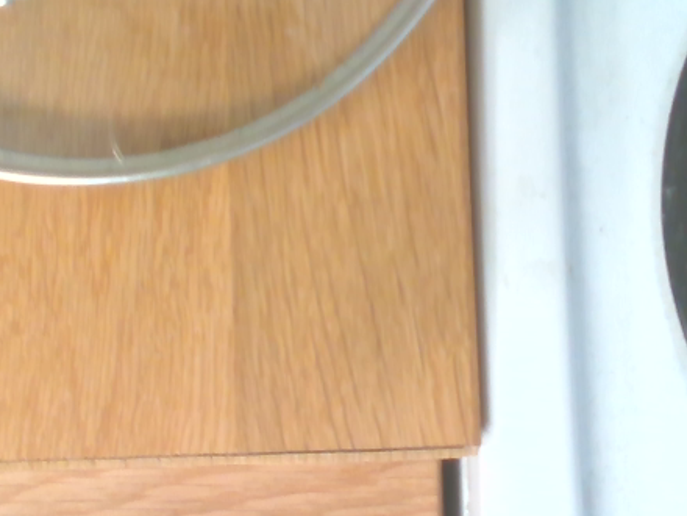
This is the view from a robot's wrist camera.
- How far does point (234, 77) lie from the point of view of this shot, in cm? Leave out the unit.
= 29
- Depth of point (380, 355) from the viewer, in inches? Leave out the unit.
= 12
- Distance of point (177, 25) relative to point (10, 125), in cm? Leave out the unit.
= 6
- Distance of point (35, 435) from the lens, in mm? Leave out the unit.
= 290
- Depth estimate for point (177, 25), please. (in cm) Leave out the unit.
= 29
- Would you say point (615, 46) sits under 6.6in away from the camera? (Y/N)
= N
